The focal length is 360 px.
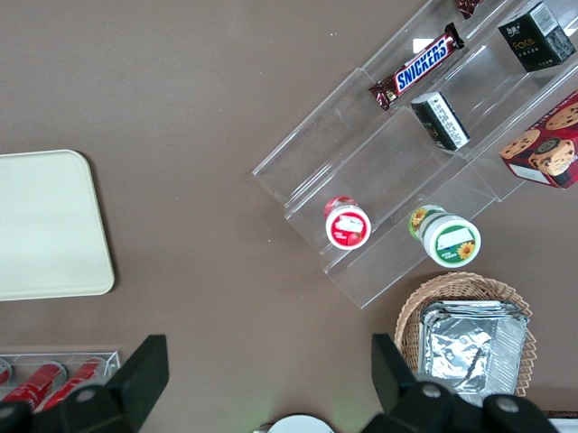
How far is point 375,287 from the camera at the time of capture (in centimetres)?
56.5

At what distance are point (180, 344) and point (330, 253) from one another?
1.160 feet

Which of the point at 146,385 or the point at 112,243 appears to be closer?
the point at 146,385

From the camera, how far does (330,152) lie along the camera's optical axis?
57.7 cm

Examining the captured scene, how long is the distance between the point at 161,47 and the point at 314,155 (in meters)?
0.285

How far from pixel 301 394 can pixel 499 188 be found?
0.512 metres

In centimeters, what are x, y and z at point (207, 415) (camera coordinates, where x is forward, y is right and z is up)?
(71.9, -17.4, -40.3)

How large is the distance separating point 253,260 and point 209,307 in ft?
0.412

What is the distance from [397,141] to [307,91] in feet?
0.536

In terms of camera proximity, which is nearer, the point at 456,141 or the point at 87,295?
the point at 456,141

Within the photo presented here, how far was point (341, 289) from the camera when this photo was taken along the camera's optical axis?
62.7cm

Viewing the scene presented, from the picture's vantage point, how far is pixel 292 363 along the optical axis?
681 mm

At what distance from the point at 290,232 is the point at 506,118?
0.376m

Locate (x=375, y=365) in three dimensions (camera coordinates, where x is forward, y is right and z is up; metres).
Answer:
(0.134, 0.030, -0.057)

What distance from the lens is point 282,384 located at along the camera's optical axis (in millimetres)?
693

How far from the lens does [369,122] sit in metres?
0.565

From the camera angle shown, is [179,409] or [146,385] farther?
[179,409]

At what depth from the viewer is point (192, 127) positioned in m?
0.576

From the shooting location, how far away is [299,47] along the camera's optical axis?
1.771ft

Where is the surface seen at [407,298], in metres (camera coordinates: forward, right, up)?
(0.627, 0.198, -0.148)

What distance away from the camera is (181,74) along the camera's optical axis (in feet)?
1.826

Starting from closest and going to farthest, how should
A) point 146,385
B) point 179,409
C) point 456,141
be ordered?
point 146,385, point 456,141, point 179,409

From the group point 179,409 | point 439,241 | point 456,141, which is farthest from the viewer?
point 179,409
